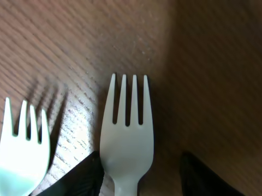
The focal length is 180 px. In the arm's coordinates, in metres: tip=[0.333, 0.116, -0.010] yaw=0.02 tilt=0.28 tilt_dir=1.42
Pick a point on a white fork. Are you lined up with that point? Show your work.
White fork: pixel (126, 148)
Spot straight below the gripper: (138, 160)
Error right in the image ≈ -0.006 m
Error up in the image ≈ 0.009 m
Image right, in the arm's axes = (cos(yaw), sin(yaw)) = (cos(0.02), sin(0.02)) = (1.000, 0.020)
Image up, in the arm's axes = (-sin(yaw), cos(yaw)) = (-0.020, 1.000)
Move = error right * image right + error up * image up = -0.006 * (1.000, 0.020) + 0.009 * (-0.020, 1.000) = (-0.006, 0.009) m
New position = tip + move = (0.333, 0.116) + (-0.006, 0.009) = (0.327, 0.125) m
Length of the move = sqrt((-0.006)^2 + 0.009^2) = 0.011 m
Lined up (within 0.02 m)? 0.011 < 0.02, so yes
